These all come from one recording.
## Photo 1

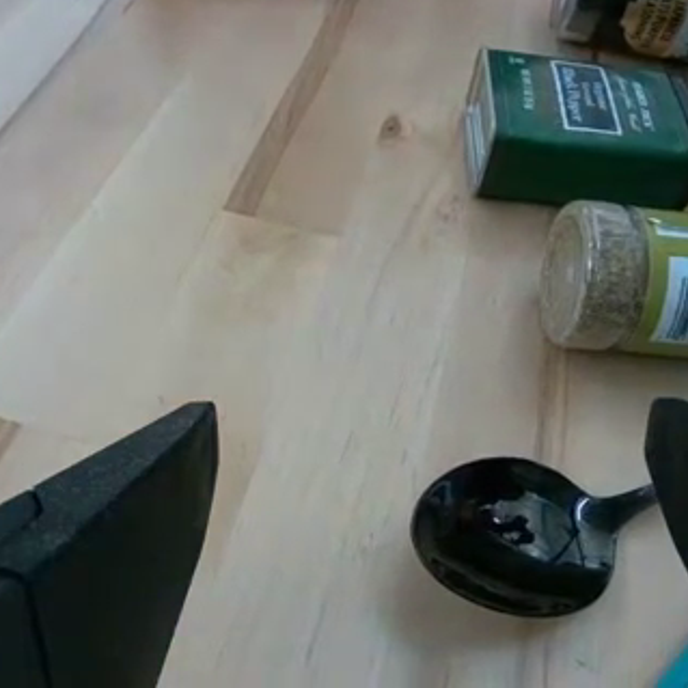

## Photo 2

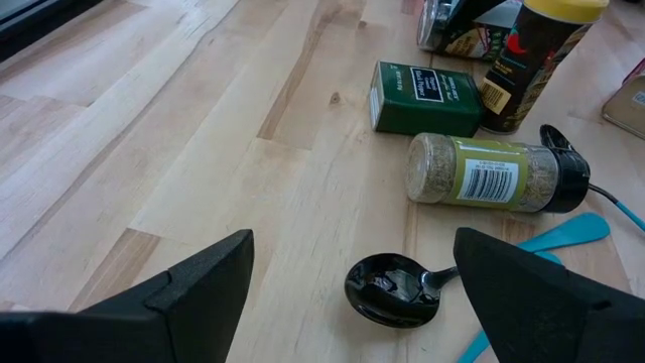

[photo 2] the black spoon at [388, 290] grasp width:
3.8 cm.
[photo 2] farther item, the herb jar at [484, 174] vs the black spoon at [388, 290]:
The herb jar.
